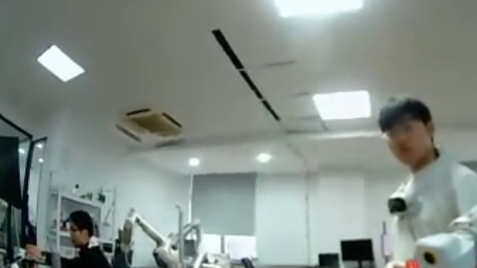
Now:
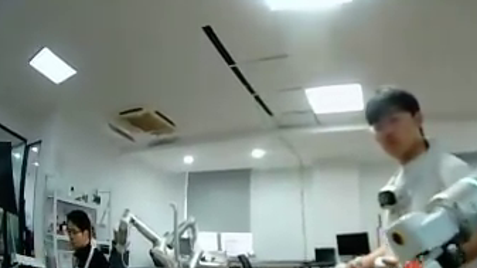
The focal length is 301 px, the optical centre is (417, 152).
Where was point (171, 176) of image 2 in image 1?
[177, 178]
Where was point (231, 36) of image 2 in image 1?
[240, 40]
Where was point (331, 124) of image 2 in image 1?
[338, 130]
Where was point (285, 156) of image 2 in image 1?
[291, 161]
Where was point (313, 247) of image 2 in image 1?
[317, 252]
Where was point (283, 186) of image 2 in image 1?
[288, 191]
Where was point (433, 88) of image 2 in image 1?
[440, 95]
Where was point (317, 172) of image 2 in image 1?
[323, 177]
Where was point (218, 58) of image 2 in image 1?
[227, 62]
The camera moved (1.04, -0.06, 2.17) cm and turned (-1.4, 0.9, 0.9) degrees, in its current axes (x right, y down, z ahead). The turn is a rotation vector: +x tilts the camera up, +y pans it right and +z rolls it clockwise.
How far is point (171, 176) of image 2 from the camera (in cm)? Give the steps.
In image 1: (177, 178)
Lens distortion: too large to triangulate
Depth ≈ 440.1 cm
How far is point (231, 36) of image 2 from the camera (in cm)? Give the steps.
In image 1: (240, 40)
Lens distortion: too large to triangulate
Depth ≈ 187.6 cm
